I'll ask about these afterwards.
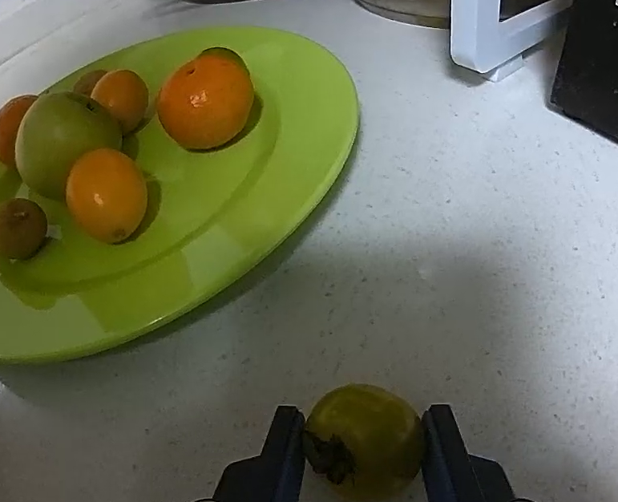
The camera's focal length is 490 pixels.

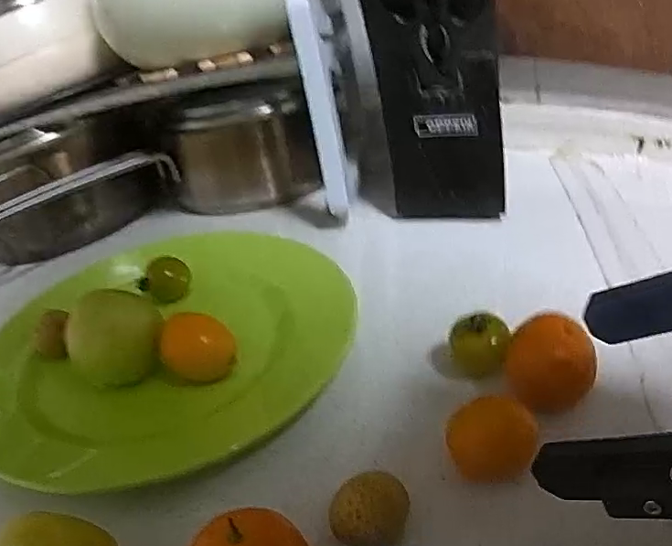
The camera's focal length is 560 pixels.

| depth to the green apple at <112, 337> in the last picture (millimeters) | 246 |
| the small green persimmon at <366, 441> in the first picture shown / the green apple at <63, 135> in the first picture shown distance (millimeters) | 165 |
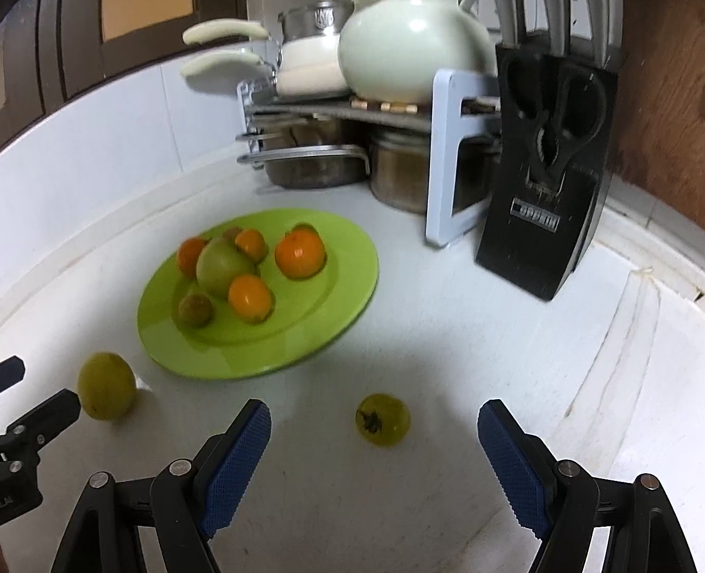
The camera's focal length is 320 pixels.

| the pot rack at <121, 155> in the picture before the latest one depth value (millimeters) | 448 |
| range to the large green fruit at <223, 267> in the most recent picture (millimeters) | 234 |
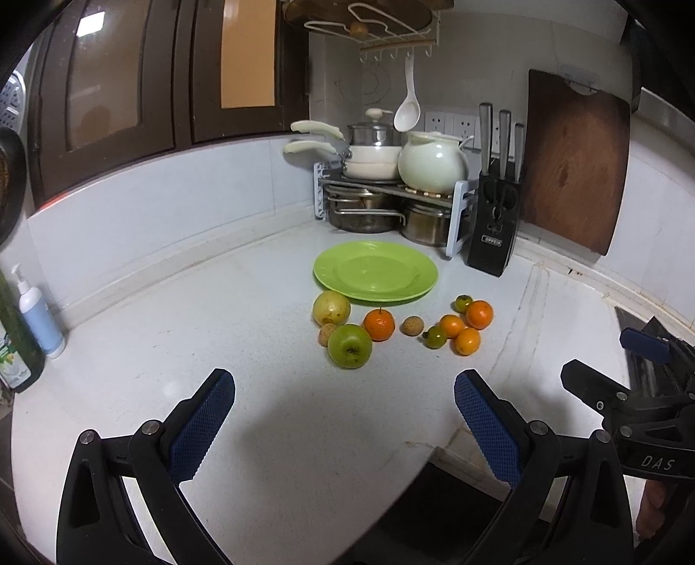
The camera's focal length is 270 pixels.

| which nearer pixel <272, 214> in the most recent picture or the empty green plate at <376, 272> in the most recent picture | empty green plate at <376, 272> in the most recent picture |
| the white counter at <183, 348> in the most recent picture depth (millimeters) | 321 |
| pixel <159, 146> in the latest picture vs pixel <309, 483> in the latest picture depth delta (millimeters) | 226 |
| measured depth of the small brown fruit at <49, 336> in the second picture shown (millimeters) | 288 |
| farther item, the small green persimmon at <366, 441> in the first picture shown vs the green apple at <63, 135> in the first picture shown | green apple |
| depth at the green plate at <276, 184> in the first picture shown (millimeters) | 179 |
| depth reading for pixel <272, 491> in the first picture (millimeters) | 79 |
